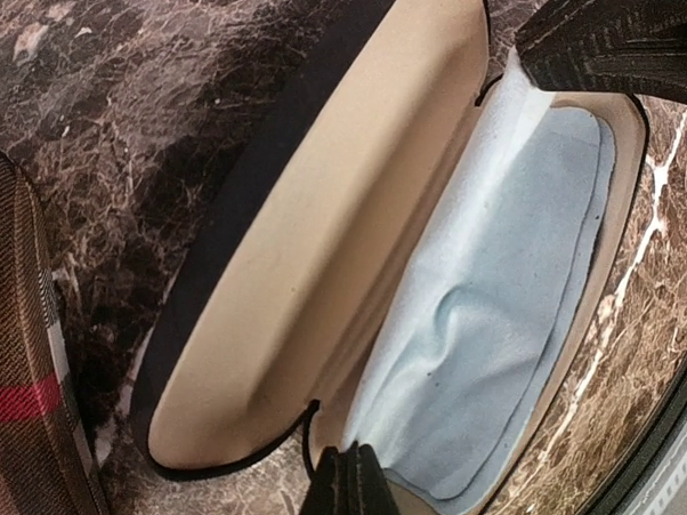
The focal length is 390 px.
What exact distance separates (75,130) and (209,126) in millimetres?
44

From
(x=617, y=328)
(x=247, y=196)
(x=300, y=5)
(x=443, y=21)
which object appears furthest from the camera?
(x=617, y=328)

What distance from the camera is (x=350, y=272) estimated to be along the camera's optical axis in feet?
0.344

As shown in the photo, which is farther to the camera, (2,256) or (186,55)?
(186,55)

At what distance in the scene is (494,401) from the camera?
0.095m

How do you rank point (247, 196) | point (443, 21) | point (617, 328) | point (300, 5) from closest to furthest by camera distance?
1. point (247, 196)
2. point (443, 21)
3. point (300, 5)
4. point (617, 328)

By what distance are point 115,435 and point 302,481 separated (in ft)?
0.218

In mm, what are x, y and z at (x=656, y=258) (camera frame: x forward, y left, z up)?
(163, -167, -1)

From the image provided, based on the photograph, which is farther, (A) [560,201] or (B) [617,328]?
(B) [617,328]

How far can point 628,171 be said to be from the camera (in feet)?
0.300

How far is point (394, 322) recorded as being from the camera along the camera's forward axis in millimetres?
100

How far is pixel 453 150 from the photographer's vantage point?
119 mm

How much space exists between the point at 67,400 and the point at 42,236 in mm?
48

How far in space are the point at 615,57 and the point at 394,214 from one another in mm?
77

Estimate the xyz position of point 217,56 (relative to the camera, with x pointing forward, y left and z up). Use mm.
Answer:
(108, 40, 63)

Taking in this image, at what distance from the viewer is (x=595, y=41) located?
0.230 feet

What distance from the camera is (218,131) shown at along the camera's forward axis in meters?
0.110

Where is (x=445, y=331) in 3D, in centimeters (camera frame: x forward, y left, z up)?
(10.6, -2.9, -2.1)

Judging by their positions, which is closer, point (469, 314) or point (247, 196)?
point (247, 196)

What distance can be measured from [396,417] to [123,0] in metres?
0.158

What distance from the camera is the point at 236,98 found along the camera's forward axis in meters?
0.110

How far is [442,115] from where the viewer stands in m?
0.113

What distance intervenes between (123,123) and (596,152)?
0.146 m
